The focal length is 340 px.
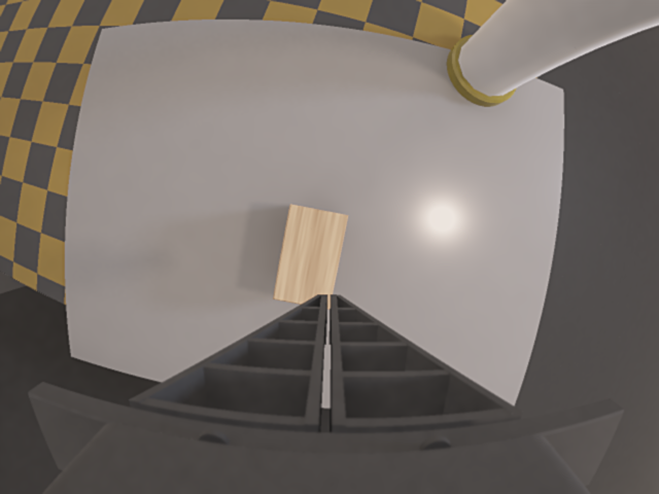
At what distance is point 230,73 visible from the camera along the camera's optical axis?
33.5 cm

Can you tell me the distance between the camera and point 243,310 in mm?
364

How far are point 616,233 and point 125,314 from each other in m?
2.04

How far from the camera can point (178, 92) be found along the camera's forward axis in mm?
334

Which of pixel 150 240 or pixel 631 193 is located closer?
pixel 150 240

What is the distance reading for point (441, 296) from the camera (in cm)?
37.3

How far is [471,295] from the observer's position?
37.5cm

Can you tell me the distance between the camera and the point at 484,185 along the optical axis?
0.36 meters

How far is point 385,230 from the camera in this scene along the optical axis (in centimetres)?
36.1

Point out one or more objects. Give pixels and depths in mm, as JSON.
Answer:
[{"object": "block", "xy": [309, 254], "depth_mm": 290}]

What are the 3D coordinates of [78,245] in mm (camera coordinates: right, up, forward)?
(-314, 2, 346)

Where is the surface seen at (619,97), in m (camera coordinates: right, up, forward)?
(1.621, 0.838, 1.281)

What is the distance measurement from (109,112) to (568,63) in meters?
1.91

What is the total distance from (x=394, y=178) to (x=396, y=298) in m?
0.13

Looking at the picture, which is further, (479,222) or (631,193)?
(631,193)

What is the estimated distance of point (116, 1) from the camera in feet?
1.03

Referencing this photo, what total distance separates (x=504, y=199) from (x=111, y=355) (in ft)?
1.73
